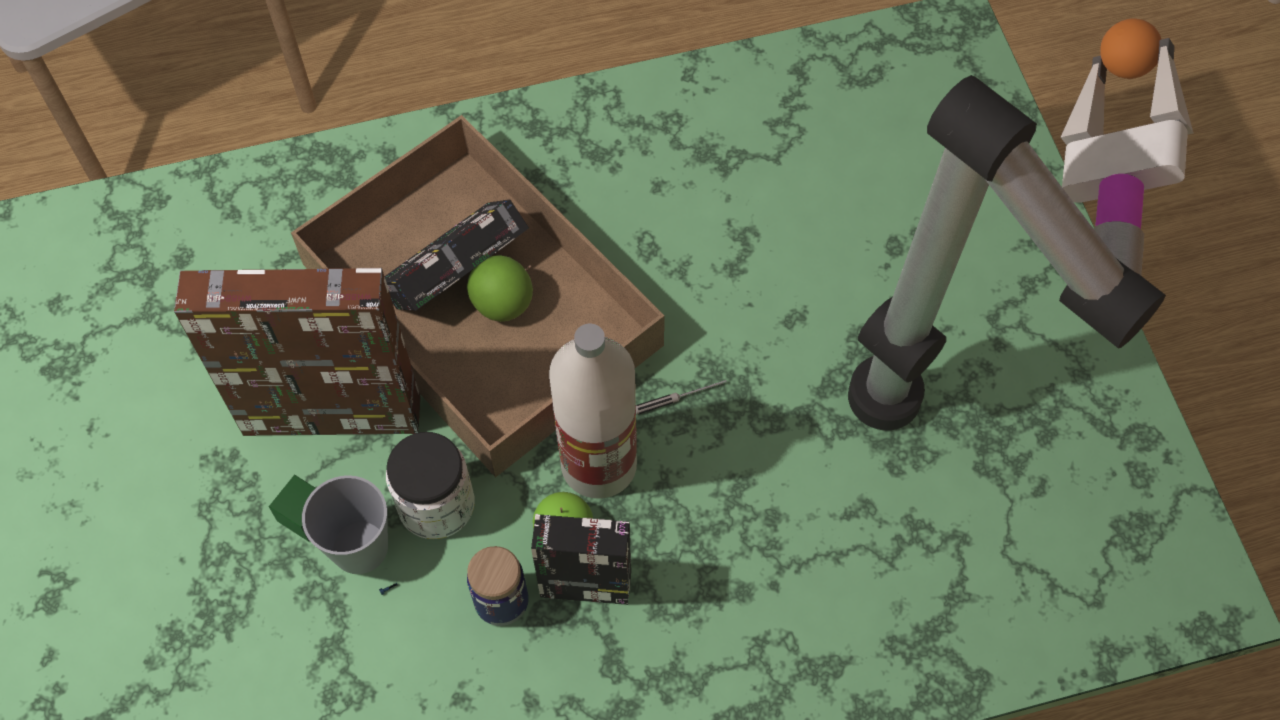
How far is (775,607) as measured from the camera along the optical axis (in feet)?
5.715

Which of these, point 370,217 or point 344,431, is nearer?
point 344,431

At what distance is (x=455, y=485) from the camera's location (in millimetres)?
1695

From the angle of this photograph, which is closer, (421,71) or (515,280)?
(515,280)

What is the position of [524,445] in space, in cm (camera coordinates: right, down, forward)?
(-13.3, 9.8, 180.8)

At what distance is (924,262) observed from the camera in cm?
155.9

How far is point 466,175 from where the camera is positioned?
2003 millimetres

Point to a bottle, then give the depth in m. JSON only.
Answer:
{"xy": [595, 413], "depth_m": 1.600}

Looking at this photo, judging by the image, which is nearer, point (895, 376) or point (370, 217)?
point (895, 376)

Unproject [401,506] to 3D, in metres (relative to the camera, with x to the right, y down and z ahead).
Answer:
(-0.259, 0.159, 1.710)

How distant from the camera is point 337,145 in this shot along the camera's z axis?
202.9 cm

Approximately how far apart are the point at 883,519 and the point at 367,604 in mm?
588

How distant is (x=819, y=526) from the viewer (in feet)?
5.857

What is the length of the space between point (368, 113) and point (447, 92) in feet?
0.478

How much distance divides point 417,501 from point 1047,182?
2.400ft

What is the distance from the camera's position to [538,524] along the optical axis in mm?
1622

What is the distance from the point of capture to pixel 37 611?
1.745 metres

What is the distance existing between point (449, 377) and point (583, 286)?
0.658 feet
